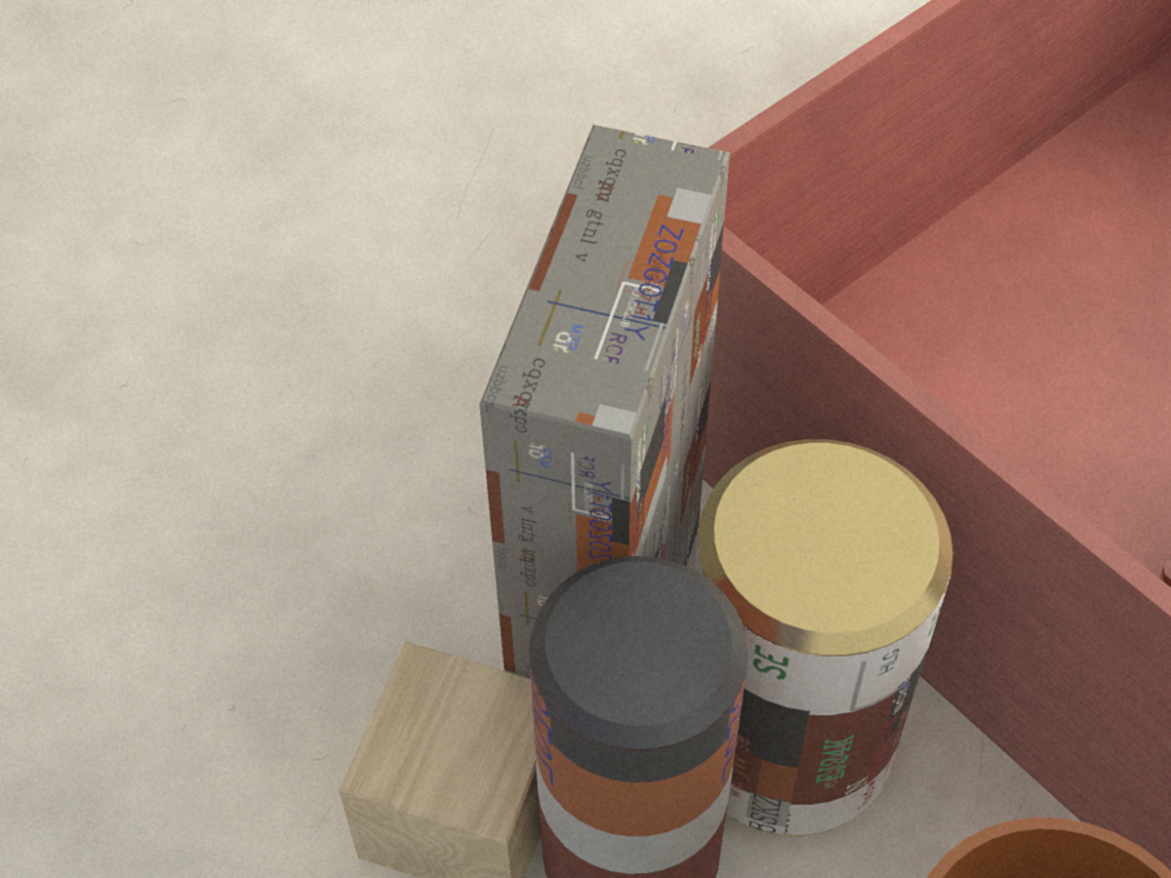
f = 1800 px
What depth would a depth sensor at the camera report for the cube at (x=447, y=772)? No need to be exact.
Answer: Around 506 millimetres
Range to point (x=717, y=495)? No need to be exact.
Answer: Around 475 millimetres
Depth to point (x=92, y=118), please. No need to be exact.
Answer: Around 726 millimetres
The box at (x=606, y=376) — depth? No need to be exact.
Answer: Around 422 millimetres
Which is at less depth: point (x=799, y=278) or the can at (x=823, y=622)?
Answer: The can at (x=823, y=622)
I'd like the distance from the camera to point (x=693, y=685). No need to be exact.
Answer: Around 427 millimetres
